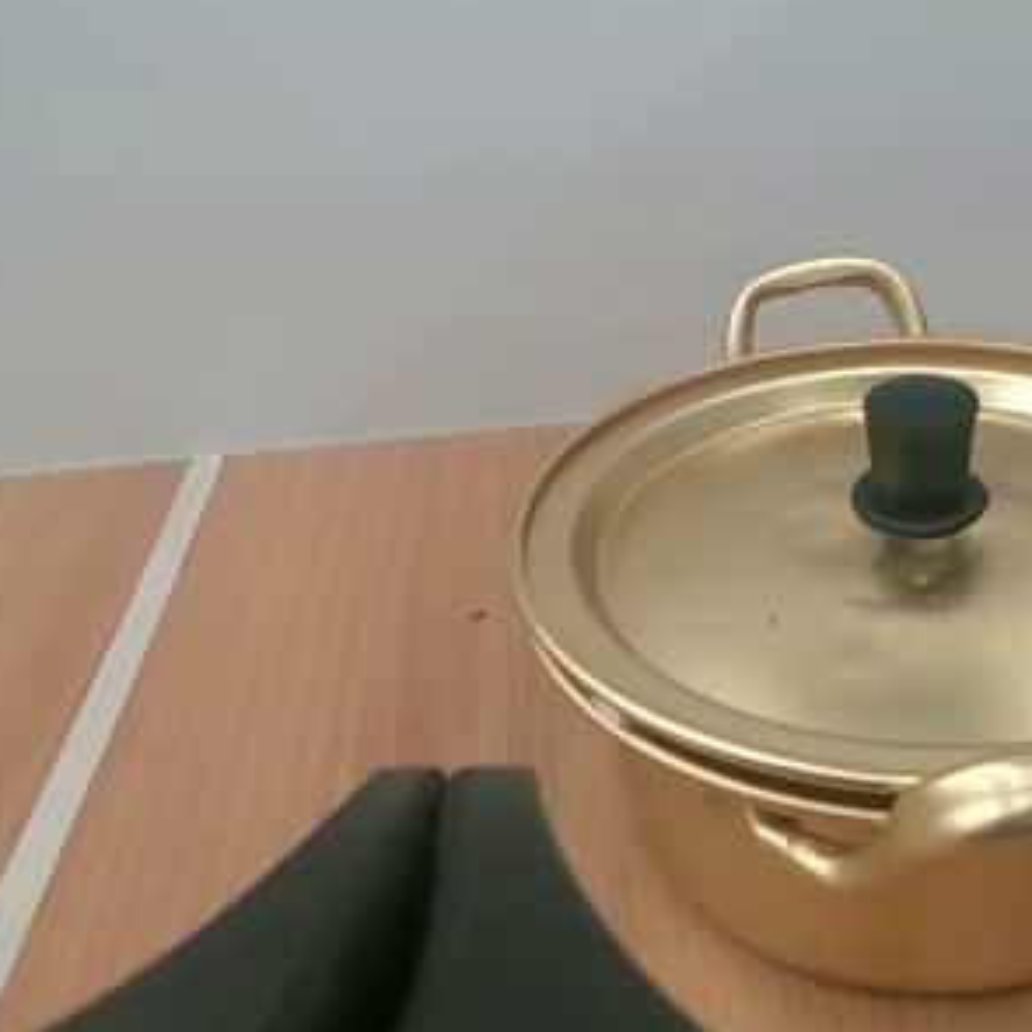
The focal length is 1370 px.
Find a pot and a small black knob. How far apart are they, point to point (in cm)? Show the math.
Pot: pixel (946, 634), depth ≈ 25.2 cm
Small black knob: pixel (921, 488), depth ≈ 27.3 cm
Difference across the image ≈ 2.8 cm
Depth difference = 27.3 − 25.2 = 2.1 cm
Distance = √(difference across the image² + depth difference²) = √(2.8² + 2.1²) = 3.5 cm
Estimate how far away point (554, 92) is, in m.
0.44
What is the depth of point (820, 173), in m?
0.45
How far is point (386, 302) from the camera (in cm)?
47.7
